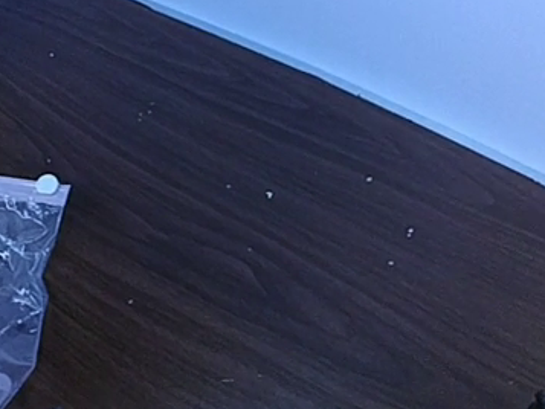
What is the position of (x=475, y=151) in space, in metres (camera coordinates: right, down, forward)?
(0.192, -0.048, 0.462)

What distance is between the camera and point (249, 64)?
50.6 centimetres

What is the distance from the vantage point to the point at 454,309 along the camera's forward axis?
0.351 m

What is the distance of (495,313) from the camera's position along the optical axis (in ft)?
1.151

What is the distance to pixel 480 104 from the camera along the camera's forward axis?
0.465 metres

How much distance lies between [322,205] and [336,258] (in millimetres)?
50

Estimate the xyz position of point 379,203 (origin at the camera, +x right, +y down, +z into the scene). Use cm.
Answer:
(8.5, 0.0, 40.7)

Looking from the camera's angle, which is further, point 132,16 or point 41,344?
point 132,16

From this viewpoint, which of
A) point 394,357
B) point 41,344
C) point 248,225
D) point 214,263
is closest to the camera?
point 41,344

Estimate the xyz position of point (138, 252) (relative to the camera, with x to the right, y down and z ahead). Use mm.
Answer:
(-93, 34, 352)

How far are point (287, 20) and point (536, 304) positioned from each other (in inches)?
14.40

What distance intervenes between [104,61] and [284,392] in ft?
1.185

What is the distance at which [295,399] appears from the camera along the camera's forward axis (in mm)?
298

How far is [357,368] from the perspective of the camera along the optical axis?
0.315 meters

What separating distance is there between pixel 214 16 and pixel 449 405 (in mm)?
467

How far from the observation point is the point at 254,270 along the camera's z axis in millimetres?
354

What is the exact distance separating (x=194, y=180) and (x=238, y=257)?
0.078 m

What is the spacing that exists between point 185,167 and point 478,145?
0.911 feet

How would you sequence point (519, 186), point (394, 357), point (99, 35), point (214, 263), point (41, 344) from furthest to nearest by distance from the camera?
point (99, 35) → point (519, 186) → point (214, 263) → point (394, 357) → point (41, 344)

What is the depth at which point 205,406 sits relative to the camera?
289 mm

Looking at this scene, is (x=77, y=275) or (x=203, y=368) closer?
(x=203, y=368)

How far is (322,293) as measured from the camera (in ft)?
1.147

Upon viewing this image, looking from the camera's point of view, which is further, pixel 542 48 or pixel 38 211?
pixel 542 48
